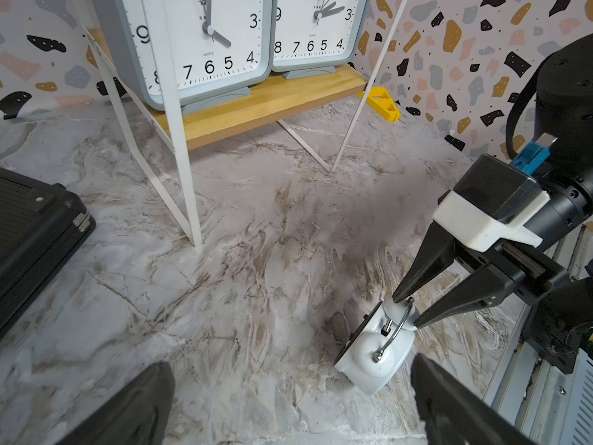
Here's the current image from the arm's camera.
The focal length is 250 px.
how far away is the black case located at (16, 224) from the camera in this shot -> 0.247 m
Am I to the right of the black case located at (16, 224), meaning I should slide left? Write 1 for yes and 0 for no. -> 1
